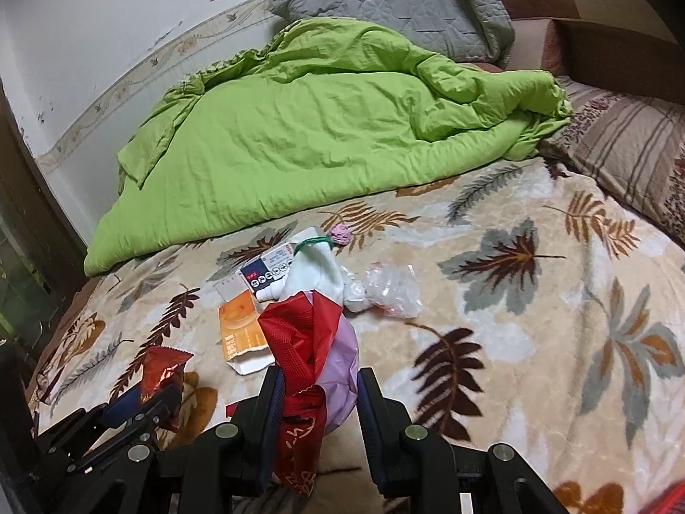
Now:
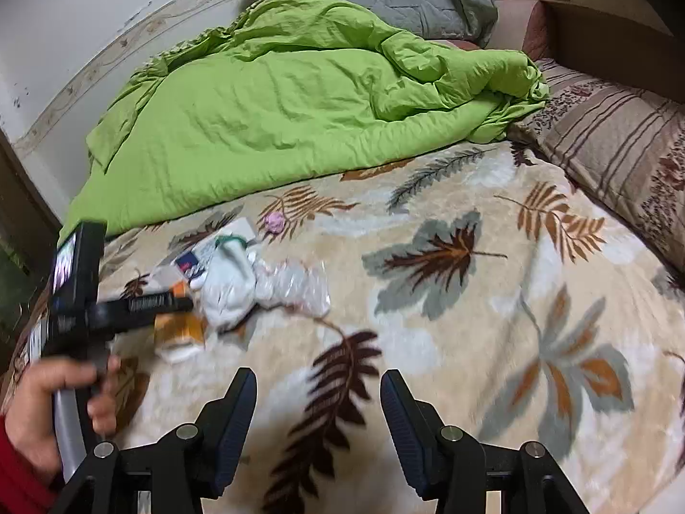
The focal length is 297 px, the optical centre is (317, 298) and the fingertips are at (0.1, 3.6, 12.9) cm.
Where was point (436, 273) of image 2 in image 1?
[508, 274]
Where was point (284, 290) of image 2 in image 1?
[381, 291]
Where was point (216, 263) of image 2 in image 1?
[297, 268]
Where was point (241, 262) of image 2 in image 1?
[329, 265]
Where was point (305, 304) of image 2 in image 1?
[397, 306]
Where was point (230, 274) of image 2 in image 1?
[315, 279]
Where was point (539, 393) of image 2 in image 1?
[617, 367]
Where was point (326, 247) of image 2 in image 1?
[402, 255]
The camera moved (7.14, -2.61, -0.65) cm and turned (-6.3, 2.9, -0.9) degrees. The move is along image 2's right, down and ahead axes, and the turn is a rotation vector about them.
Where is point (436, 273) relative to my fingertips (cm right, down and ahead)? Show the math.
In image 1: (508, 274)
Lens distortion: too large to triangulate
Depth by eye: about 27.2 cm
Right of the camera: about 11.5 cm
Down from the camera: about -2.5 cm
Offset = (right, down, depth) - fingertips = (11.5, -2.5, 27.2) - (0.1, 3.6, 12.9) = (11.4, -6.1, 14.3) cm
Between the fingers? no
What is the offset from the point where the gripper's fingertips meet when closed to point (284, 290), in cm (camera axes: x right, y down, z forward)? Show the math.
In image 1: (381, 291)
Lens distortion: small
Corrected for the turn = (381, 291) rotated by (6.3, -2.9, 0.9) degrees = (366, 259)
Parallax in x = 366 - 284 = 82 px
Pixels from centre = 366 - 317 = 49 px
Depth = (focal length * move right - pixels from centre * move ahead) / parallax = (297 * 7.14 - 49 * (-0.65)) / 82 = (2120.58 - (-31.85)) / 82 = 2152.43 / 82 = 26.2 cm
Right of the camera = (x - centre x) * depth / focal length = (284 - 317) * 26.2 / 297 = -2.9 cm
Down from the camera = (y - centre y) * depth / focal length = (290 - 298) * 26.2 / 297 = -0.7 cm
Offset = (right, down, depth) - fingertips = (-2.9, -0.7, 26.2) - (0.1, 3.6, 12.9) = (-3.0, -4.3, 13.3) cm
Between the fingers? no
